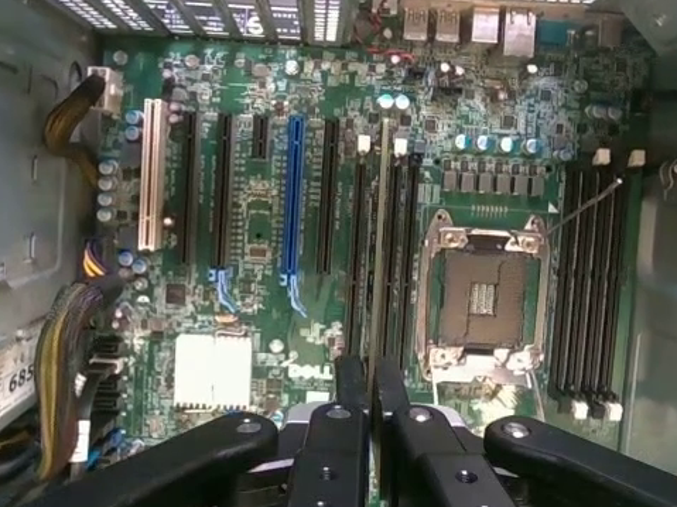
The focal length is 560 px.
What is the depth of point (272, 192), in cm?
32.7
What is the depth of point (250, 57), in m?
0.32
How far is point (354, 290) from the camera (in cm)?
32.8
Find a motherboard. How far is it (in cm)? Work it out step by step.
Position in the image: (424, 205)
Opposite edges: (94, 232), (634, 233)
Apparent size = √((634 − 94)² + (233 − 232)²) = 540 px
Real size ≈ 32.1 cm
Distance = focal length × real size / apparent size = 560 × 32.1 / 540 = 33.3 cm
